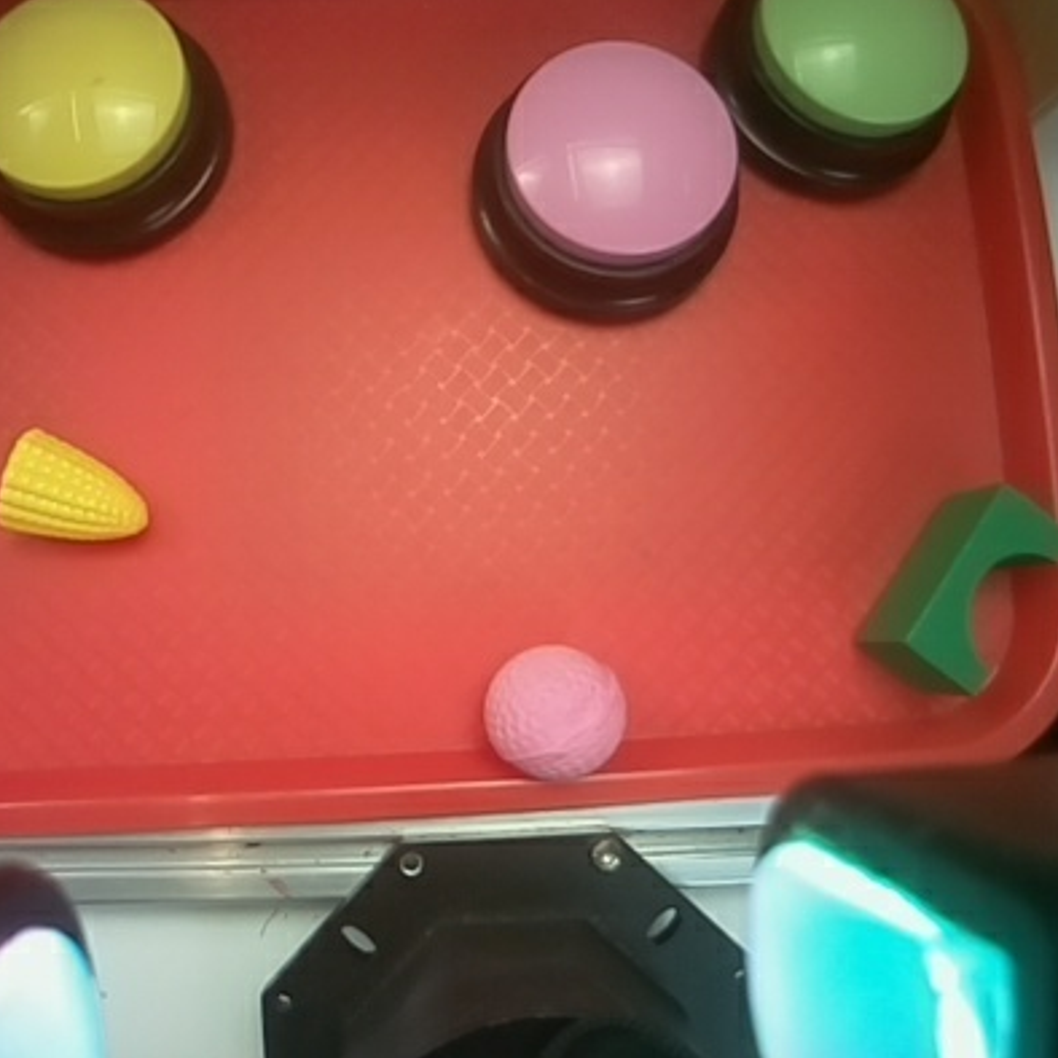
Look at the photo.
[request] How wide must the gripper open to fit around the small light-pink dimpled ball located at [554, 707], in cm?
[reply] 4.1 centimetres or so.
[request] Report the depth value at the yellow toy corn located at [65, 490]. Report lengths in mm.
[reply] Looks like 263 millimetres.
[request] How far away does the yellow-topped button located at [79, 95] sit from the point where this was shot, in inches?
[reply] 10.1 inches or so.
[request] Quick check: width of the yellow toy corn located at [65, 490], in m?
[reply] That'd be about 0.027 metres.
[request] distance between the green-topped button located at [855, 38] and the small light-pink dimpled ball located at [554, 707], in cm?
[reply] Roughly 22.3 centimetres.
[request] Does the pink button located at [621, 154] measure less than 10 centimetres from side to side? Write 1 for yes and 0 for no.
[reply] 1
